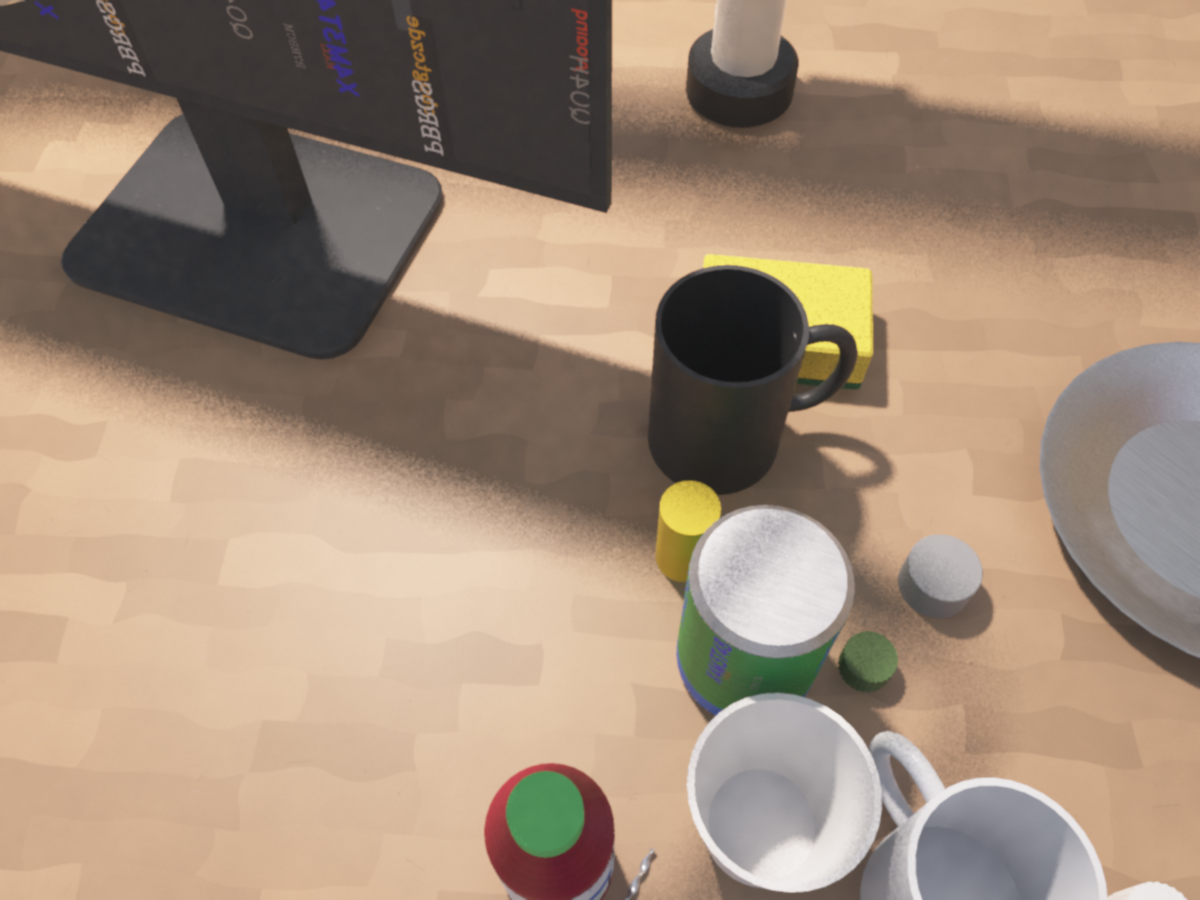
**which of the bottle at (x=551, y=835) and the cylinder at (x=940, y=576) does the camera see from farther away**
cylinder

**Along the viewing direction, how far away is the monitor at (x=335, y=83) in centimeters?**
56.1

**How far does the surface at (x=730, y=579) lie from the point of view of this shot in centimeters?**
46.2

**Distance of the cup at (x=784, y=793) from the lens in centimeters?**
51.8

**Distance of the surface at (x=660, y=515) from the lens in centimeters?**
53.8

**If you measured straight from the cylinder at (x=940, y=576) to the bottle at (x=551, y=835) with a ruler, what would you get in centimeters?**
26.7

**I'd like to know which is nearer the camera: the surface at (x=966, y=500) or the surface at (x=151, y=148).**
surface at (x=966, y=500)

